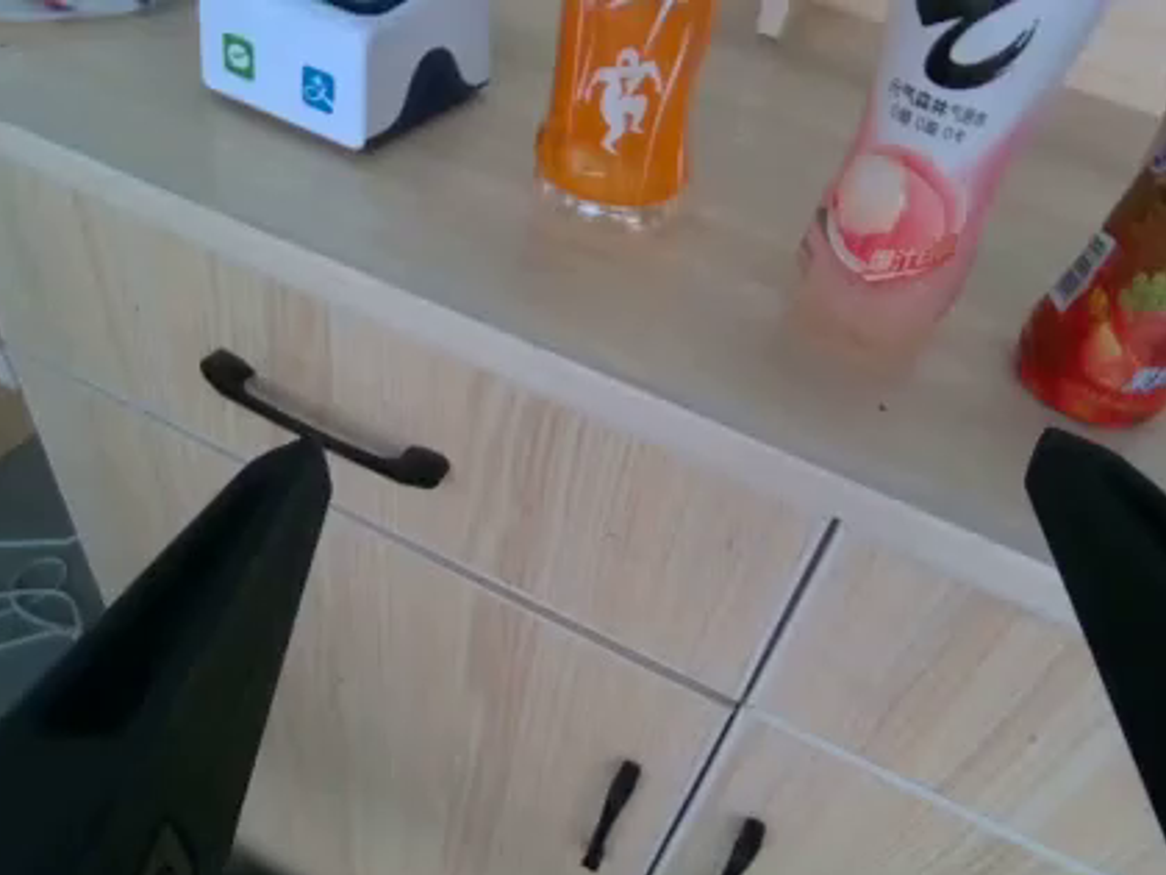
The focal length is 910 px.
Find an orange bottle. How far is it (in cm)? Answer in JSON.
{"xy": [623, 98], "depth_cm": 35.6}
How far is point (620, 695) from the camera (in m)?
0.49
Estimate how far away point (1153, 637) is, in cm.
9.5
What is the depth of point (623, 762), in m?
0.55
